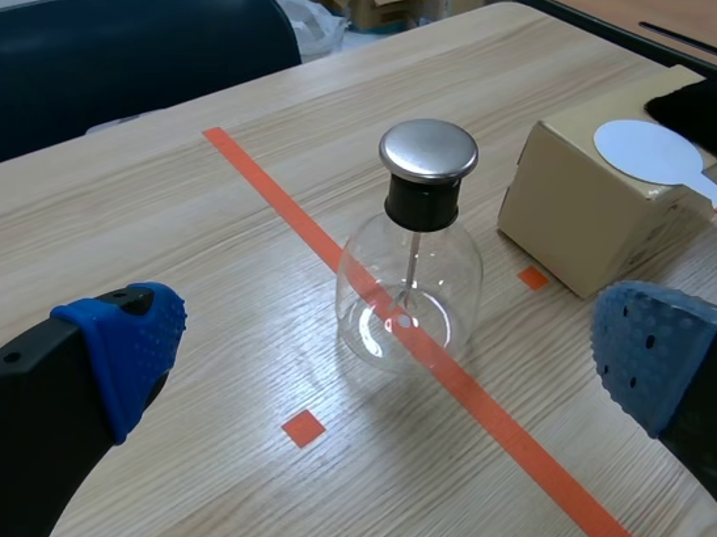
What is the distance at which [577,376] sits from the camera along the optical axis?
13.87 inches

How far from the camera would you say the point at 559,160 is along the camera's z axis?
1.179ft

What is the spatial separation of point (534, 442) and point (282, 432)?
15.7cm

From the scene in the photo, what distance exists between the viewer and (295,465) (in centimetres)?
30.0

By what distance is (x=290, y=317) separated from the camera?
369mm

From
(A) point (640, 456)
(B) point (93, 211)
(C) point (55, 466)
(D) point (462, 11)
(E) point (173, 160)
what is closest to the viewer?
(C) point (55, 466)

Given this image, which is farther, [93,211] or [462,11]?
[462,11]

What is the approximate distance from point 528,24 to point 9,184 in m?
0.649

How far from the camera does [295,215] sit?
1.432 ft

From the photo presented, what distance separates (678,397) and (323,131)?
0.470 m

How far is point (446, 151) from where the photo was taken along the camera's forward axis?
251 mm

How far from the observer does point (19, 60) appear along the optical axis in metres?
0.499

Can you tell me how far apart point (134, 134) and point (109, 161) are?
4.5cm

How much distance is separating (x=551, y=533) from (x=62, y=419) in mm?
286

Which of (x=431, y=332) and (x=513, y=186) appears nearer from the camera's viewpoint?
(x=431, y=332)

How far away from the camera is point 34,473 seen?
0.072 m

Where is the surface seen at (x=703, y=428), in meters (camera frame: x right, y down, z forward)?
(0.053, 0.025, 0.079)

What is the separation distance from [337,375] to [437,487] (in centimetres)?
9.4

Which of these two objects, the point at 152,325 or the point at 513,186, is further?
the point at 513,186

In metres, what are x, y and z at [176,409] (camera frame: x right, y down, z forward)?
(-0.115, 0.089, 0.318)

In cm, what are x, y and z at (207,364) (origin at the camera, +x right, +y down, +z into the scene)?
(-10.1, 6.5, 34.0)

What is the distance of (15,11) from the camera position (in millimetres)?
502

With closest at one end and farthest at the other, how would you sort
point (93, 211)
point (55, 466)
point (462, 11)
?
point (55, 466) < point (93, 211) < point (462, 11)
